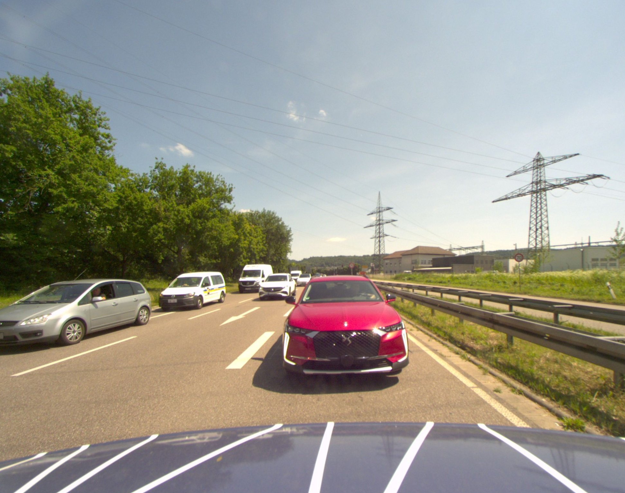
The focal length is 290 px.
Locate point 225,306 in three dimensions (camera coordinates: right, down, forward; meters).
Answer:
(-4.71, 3.33, 16.28)

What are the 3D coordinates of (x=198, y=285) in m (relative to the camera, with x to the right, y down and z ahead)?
(-5.82, 2.06, 15.40)

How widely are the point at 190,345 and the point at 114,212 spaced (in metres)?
19.0

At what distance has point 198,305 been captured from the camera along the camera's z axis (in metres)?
13.9

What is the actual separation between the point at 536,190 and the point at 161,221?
61.5 m

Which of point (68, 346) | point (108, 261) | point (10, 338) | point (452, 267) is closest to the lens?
point (10, 338)

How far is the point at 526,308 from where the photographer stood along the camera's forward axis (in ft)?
27.2

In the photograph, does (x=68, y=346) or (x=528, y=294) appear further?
(x=528, y=294)

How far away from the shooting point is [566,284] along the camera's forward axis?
2347cm

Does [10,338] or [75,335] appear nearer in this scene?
[10,338]

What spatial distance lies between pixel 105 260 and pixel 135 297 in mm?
29352

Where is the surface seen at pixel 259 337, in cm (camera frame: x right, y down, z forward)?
(-141, 244, 775)

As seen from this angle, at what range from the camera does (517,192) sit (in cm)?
5650

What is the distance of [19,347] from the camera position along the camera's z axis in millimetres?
6465

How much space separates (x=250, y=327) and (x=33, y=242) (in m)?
19.2

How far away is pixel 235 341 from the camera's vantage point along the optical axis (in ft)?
24.4

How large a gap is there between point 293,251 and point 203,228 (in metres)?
53.3

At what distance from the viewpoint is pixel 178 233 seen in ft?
73.7

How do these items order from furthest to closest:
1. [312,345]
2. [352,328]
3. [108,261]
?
[108,261]
[352,328]
[312,345]

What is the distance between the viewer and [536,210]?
176ft

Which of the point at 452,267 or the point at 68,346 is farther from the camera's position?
the point at 452,267

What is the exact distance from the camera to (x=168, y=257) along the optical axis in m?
37.7

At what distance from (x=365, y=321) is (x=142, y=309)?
8.67 meters
